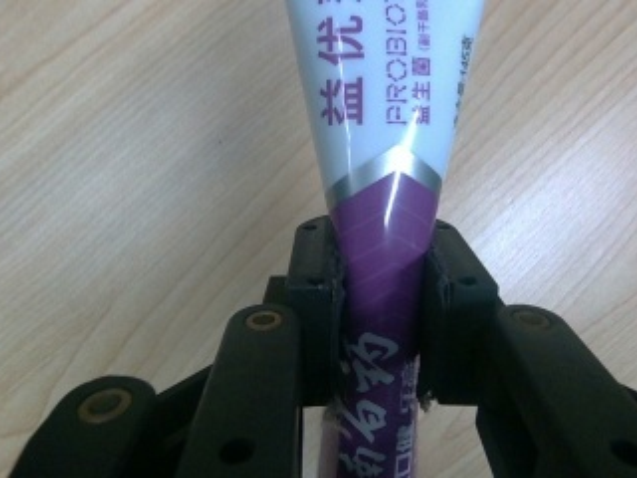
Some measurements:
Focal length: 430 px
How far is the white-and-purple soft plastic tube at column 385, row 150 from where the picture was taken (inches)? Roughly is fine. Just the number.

3

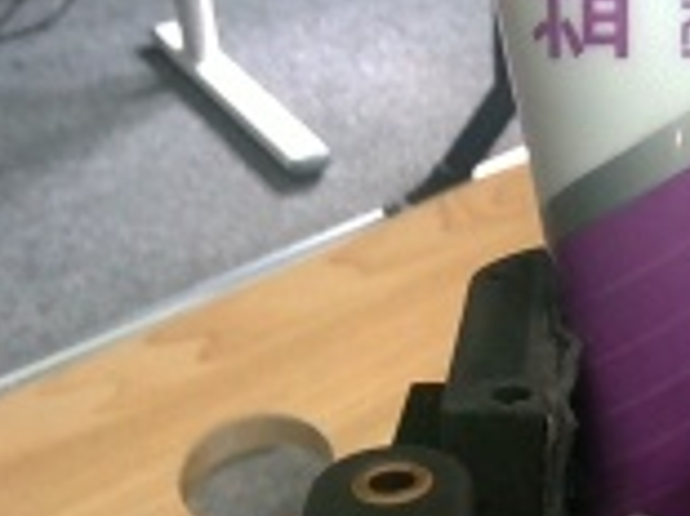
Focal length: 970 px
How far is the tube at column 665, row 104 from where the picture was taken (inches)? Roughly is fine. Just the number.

3

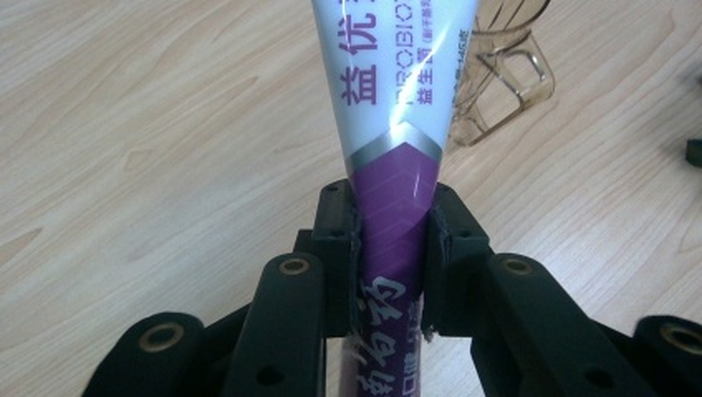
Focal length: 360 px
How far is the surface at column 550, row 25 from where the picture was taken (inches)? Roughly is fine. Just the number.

11

